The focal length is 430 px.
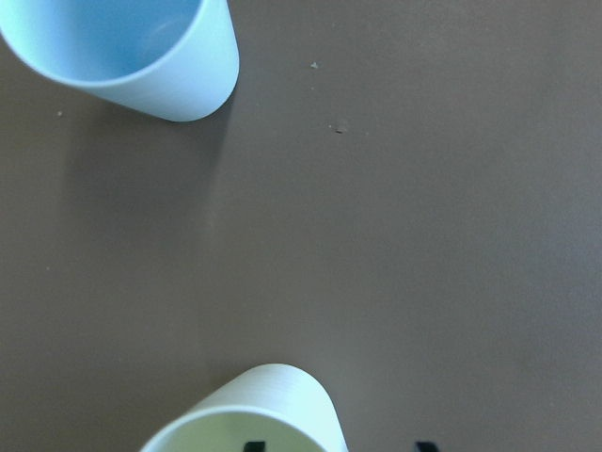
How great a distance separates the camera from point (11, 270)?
22.7 cm

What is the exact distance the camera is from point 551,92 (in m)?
0.207

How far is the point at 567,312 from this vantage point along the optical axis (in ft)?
0.666

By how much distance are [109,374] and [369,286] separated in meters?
0.139

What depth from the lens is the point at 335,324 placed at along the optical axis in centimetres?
21.2

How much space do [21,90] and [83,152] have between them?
1.94 inches

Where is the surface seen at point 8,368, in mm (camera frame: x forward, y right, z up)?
(226, -153, -75)

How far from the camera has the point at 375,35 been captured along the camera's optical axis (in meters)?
0.216

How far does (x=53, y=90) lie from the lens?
0.229m

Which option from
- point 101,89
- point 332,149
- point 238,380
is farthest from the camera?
point 332,149

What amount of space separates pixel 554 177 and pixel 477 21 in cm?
8.4

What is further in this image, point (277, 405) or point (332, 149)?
point (332, 149)

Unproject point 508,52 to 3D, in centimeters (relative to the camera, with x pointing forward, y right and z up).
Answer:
(21.0, 10.0, 8.3)

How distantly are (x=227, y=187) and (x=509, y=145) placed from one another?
5.46 inches

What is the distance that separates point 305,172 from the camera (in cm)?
21.6

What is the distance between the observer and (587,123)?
0.205 metres

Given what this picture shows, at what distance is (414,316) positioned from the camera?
8.23 inches

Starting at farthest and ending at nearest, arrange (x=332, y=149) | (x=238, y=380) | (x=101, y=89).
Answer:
(x=332, y=149) > (x=238, y=380) > (x=101, y=89)

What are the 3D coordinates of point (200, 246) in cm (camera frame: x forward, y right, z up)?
(21.9, -5.1, -1.1)

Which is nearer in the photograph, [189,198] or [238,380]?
[238,380]

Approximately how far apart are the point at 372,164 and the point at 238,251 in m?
0.079

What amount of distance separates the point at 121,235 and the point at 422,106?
0.539 feet

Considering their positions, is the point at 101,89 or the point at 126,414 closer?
the point at 101,89
